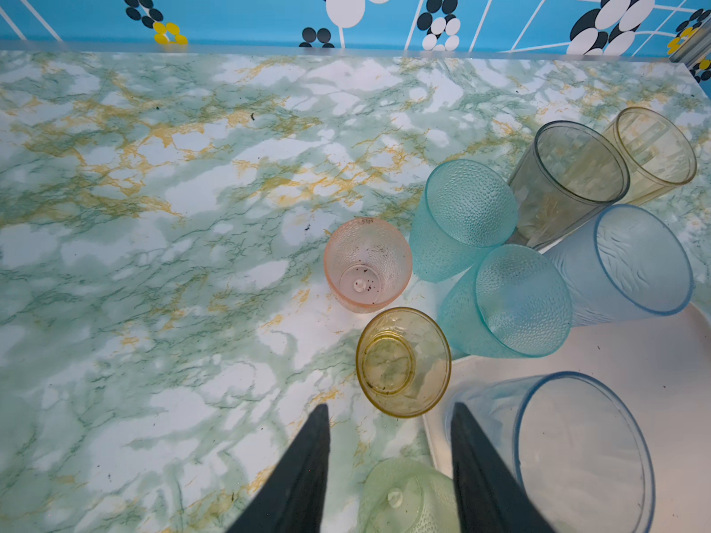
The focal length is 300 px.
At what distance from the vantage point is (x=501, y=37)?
47.2cm

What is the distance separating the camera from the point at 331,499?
26.5 centimetres

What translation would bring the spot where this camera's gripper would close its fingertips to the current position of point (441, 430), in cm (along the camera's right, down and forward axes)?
(7.2, 9.8, 18.4)

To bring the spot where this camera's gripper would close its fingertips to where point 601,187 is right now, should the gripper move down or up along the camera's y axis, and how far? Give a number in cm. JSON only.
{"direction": "up", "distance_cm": 11.0}

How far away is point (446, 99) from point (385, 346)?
0.341 meters

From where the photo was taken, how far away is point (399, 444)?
0.280 metres

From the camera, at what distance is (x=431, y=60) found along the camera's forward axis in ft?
1.442

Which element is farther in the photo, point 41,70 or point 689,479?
point 41,70

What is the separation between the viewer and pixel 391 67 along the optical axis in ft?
1.399

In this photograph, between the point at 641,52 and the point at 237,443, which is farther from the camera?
the point at 641,52

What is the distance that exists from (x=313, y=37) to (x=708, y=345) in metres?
0.658

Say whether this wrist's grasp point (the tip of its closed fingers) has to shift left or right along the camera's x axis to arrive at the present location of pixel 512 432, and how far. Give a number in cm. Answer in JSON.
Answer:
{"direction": "right", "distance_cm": 7.6}

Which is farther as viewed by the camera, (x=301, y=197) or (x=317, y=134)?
(x=317, y=134)

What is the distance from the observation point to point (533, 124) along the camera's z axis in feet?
1.368

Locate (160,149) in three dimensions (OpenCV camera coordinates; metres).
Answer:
(-0.214, -0.124, 0.352)

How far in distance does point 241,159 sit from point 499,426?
0.350m

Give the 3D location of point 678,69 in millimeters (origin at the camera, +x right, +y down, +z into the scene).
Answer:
(654, -372, 506)

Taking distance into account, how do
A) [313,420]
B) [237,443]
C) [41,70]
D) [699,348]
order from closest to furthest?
1. [313,420]
2. [237,443]
3. [699,348]
4. [41,70]

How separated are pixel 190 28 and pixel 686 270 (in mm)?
600

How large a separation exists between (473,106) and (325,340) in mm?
374

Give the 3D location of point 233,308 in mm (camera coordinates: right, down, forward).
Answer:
(-115, 36, 306)

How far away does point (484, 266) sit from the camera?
0.694ft

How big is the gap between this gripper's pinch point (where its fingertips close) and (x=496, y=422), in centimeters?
12.1

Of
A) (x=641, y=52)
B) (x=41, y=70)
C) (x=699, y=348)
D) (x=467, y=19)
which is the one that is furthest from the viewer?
(x=641, y=52)

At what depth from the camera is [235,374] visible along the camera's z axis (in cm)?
28.9

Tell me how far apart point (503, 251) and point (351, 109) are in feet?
0.928

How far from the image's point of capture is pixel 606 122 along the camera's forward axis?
1.429ft
